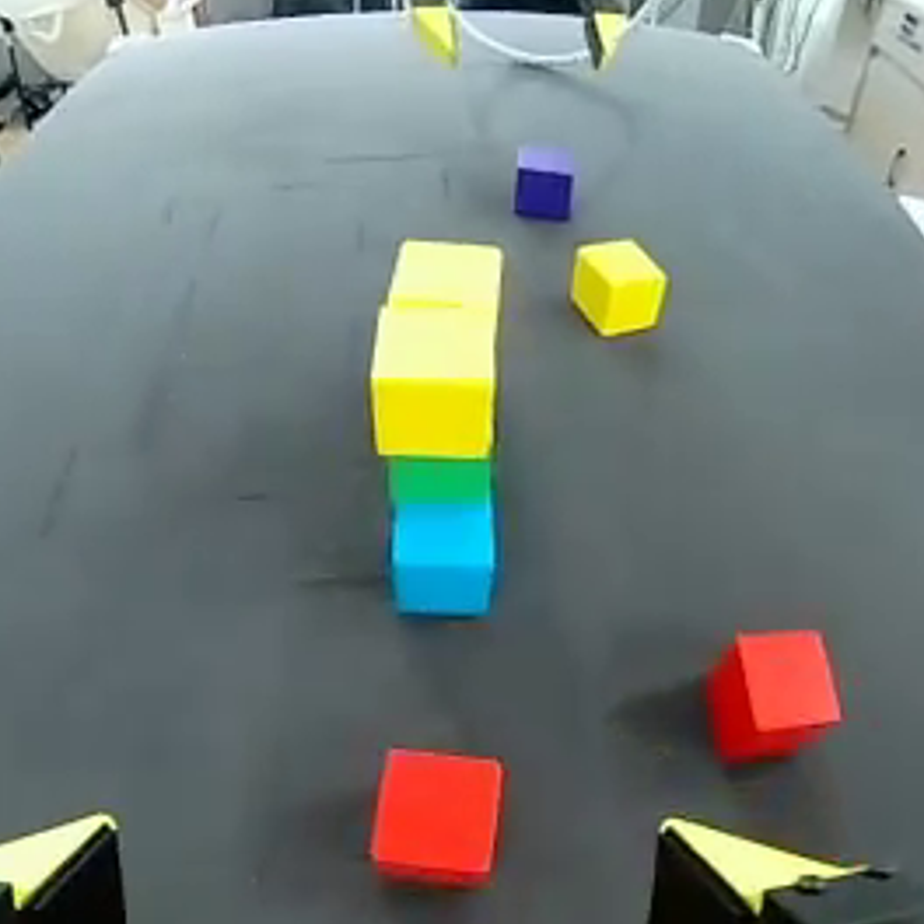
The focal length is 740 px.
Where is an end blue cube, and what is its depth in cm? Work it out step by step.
Location: (439, 544)
Endpoints: (444, 505), (444, 614)
Apparent span = 614 - 505 = 109 px
Real span ≈ 3.5 cm
Distance from the camera = focal length * real span / apparent span = 740 * 3.5 / 109 = 23.8 cm
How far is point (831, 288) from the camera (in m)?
0.34
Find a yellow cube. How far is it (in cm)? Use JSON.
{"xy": [617, 285], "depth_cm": 28.9}
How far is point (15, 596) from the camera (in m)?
0.25
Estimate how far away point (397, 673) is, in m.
0.23
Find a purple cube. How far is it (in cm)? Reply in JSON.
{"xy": [547, 169], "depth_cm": 34.3}
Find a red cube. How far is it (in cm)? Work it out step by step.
Location: (439, 799)
Endpoints: (376, 810), (494, 825)
Apparent span = sqrt((494 - 376)^2 + (825 - 810)^2) = 119 px
Real span ≈ 3.0 cm
Distance from the camera = focal length * real span / apparent span = 740 * 3.0 / 119 = 18.7 cm
